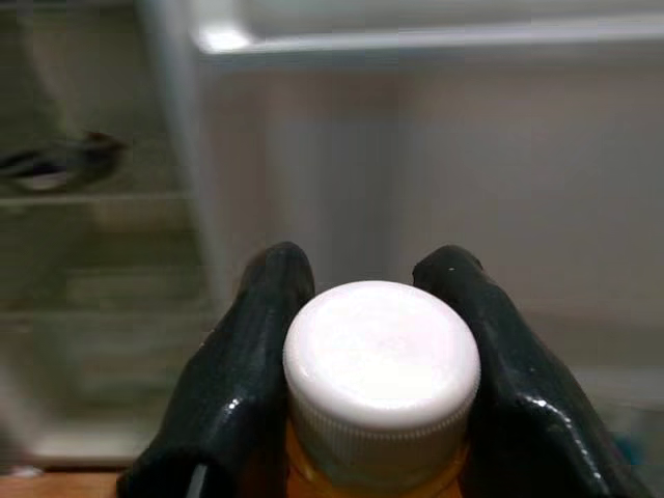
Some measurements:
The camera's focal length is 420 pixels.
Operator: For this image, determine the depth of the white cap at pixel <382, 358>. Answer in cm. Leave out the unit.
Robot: 6.1
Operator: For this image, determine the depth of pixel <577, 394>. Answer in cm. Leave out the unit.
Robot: 5.8
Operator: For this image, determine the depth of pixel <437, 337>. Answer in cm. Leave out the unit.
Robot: 6.4
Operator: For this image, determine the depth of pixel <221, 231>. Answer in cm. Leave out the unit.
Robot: 28.6
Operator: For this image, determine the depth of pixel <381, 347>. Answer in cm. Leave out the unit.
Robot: 6.2
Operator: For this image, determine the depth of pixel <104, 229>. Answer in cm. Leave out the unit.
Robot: 86.5
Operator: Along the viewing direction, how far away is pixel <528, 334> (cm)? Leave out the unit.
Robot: 6.5
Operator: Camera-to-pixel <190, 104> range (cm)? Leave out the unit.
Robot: 24.1
